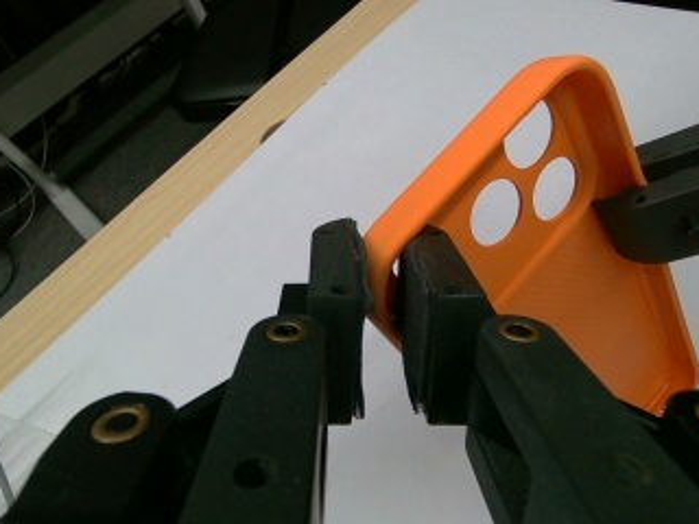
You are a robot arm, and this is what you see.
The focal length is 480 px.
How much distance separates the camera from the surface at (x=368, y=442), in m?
0.261 m.
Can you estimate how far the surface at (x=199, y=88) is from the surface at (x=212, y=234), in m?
0.652 m.
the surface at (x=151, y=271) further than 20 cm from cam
Yes.
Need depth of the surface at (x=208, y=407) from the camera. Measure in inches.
2.8 in.
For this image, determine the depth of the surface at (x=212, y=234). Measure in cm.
38.0 cm.
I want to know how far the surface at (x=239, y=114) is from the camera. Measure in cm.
49.8 cm.
